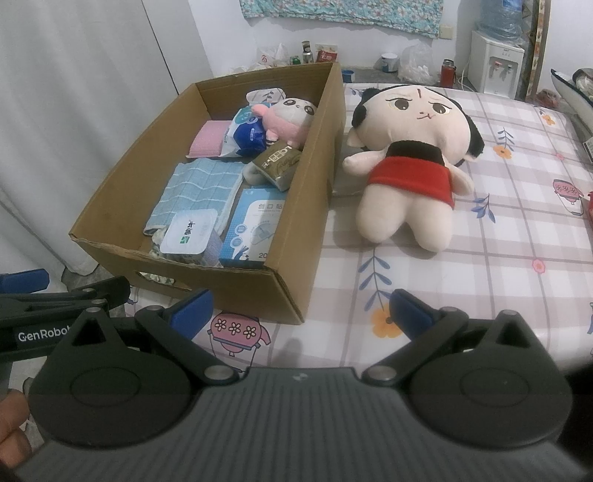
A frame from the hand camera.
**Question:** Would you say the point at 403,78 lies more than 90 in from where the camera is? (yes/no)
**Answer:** no

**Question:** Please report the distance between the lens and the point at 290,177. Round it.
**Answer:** 13 in

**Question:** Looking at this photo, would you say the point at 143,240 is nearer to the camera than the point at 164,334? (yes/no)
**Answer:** no

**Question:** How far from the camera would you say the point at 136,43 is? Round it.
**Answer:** 39 in

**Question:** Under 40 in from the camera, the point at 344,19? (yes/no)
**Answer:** no

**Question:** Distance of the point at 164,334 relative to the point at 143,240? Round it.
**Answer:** 14 in

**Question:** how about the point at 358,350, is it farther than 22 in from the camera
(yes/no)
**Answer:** no

